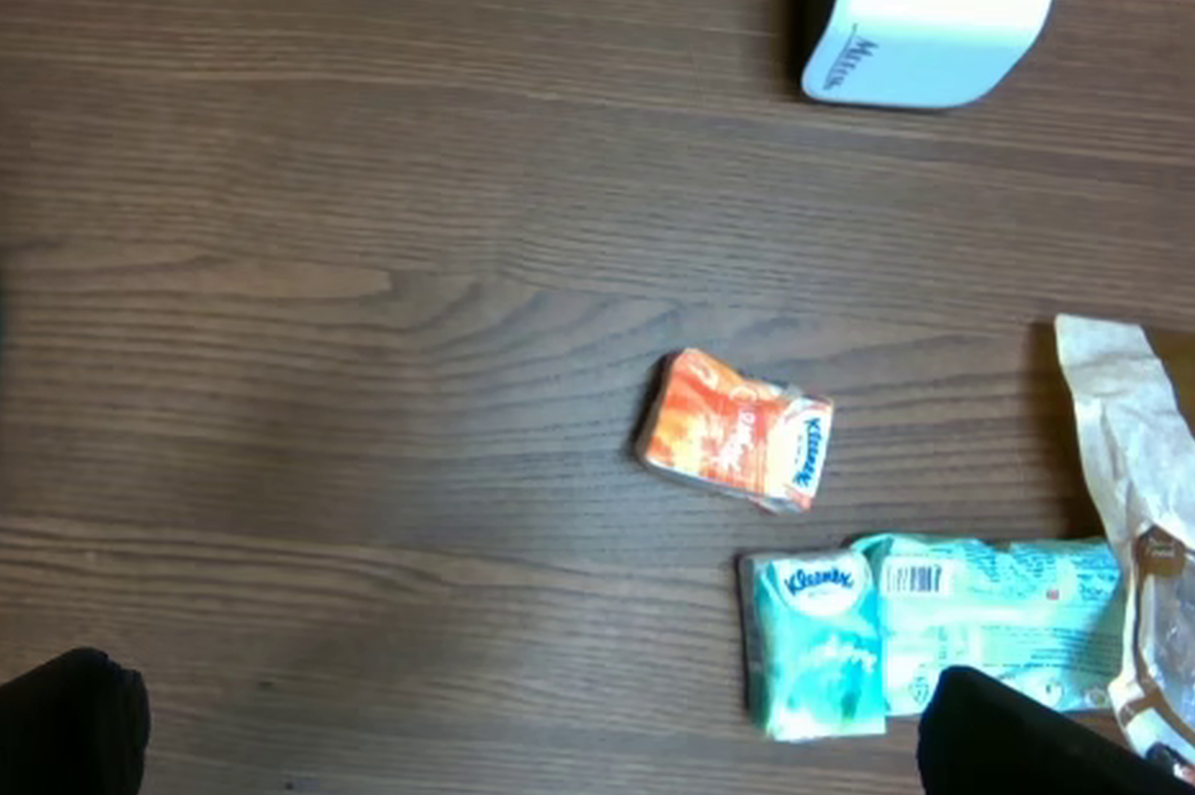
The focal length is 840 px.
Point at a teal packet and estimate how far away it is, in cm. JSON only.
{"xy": [806, 593], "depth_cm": 34.5}
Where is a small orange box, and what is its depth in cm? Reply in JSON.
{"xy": [737, 432], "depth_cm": 34.7}
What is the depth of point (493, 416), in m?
0.373
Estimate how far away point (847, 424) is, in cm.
38.2
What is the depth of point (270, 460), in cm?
36.5
